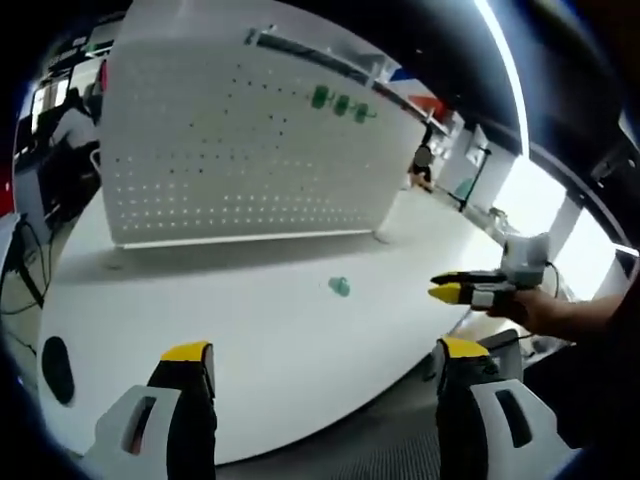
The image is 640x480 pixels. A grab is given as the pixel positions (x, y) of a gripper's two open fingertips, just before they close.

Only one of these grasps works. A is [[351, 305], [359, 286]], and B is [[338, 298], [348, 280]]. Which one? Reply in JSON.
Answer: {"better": "B", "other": "misses"}

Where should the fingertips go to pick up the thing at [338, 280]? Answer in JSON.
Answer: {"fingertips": [[331, 294], [347, 278]]}

